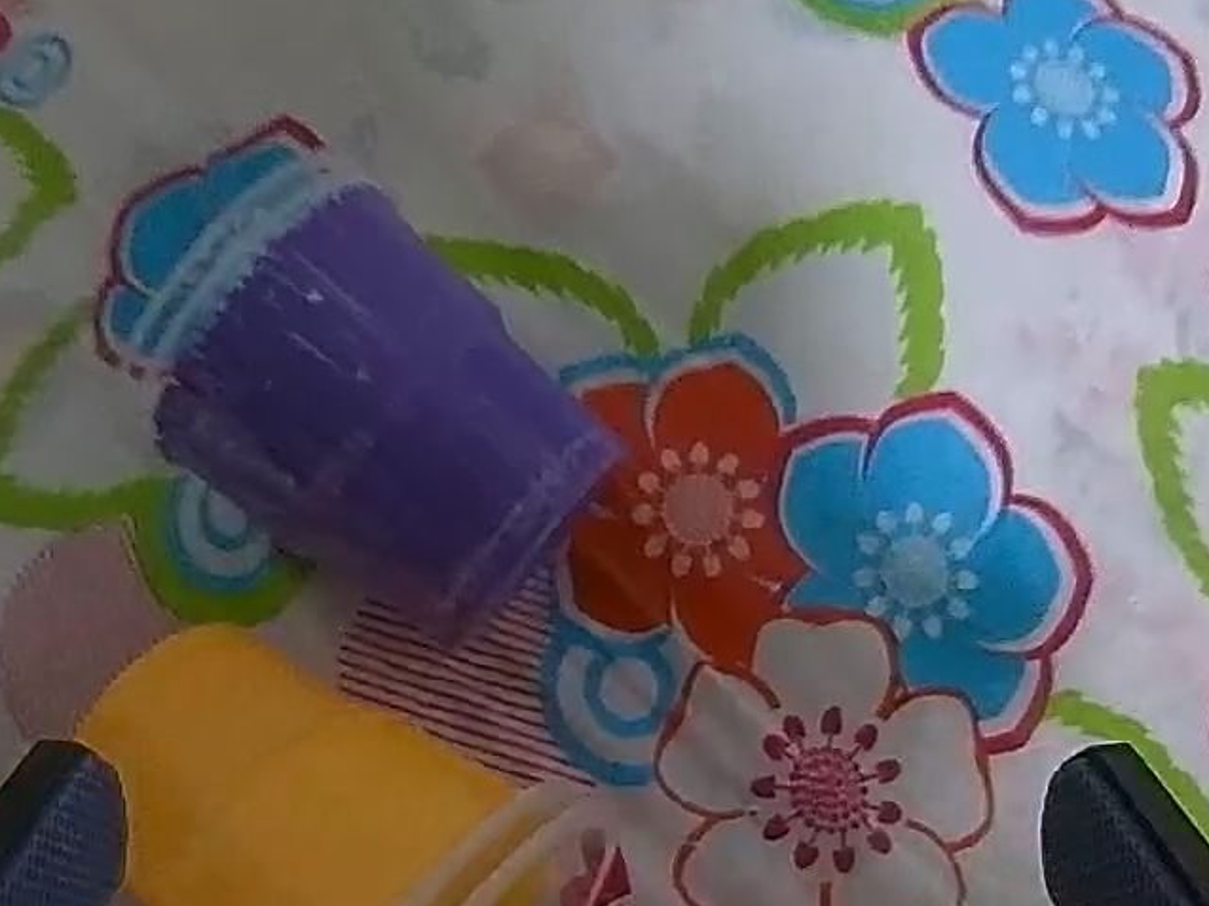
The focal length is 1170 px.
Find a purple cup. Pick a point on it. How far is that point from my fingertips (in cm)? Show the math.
Where the fingertips would meet: at (591, 753), depth ~ 12.9 cm
Purple cup: at (363, 403), depth ~ 20.1 cm
Ahead = object depth - fingertip depth = 20.1 - 12.9 = 7.2 cm
Right of the fingertips ~ -3.9 cm
Down from the fingertips ~ -4.1 cm
Distance = sqrt(ahead**2 + right**2 + down**2) = sqrt(7.2**2 + (-3.9)**2 + (-4.1)**2) = 9.2 cm
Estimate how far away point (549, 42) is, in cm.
30.3
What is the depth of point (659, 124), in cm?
29.1
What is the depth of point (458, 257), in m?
0.279
